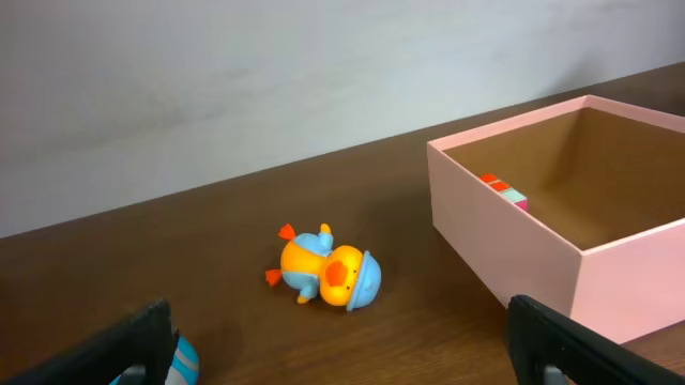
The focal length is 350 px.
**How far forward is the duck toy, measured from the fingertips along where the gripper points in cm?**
about 16.2 centimetres

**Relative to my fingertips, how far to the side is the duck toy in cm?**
0.6 centimetres left

